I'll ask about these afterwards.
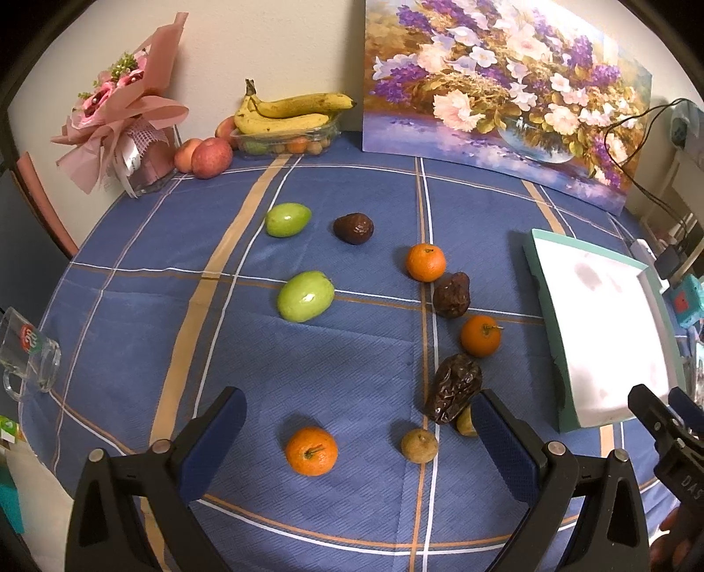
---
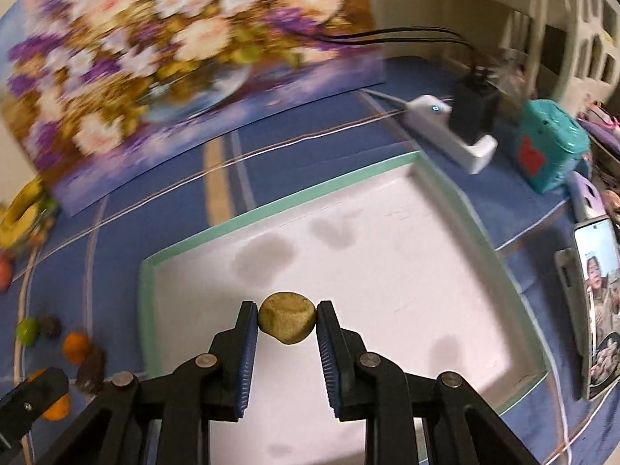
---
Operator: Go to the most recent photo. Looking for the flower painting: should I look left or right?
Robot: Left
